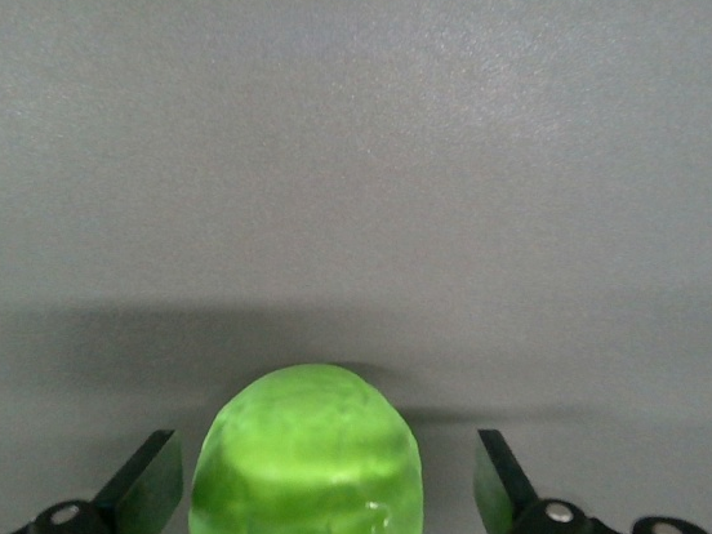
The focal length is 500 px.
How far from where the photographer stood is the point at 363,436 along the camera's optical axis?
0.130m

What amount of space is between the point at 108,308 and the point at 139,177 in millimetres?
52

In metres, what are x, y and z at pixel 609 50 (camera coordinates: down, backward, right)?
(-0.080, -0.184, 0.094)

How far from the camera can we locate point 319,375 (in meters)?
0.149

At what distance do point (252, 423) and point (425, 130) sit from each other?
0.119 meters

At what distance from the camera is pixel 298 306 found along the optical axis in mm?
190

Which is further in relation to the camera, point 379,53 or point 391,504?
point 379,53

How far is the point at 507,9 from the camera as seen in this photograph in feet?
0.598

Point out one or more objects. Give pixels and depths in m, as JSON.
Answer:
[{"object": "apple", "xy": [307, 475], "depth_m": 0.120}]

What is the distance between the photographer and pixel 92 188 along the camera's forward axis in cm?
18.5

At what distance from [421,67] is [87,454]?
19.7 centimetres

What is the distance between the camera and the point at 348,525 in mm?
118

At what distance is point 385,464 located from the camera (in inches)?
5.05

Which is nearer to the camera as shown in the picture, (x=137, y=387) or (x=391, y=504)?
(x=391, y=504)

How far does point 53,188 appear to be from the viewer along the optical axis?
0.604 feet

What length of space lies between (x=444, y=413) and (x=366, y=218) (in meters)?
0.082

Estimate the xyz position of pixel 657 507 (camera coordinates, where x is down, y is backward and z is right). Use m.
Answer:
(0.098, -0.201, 0.122)
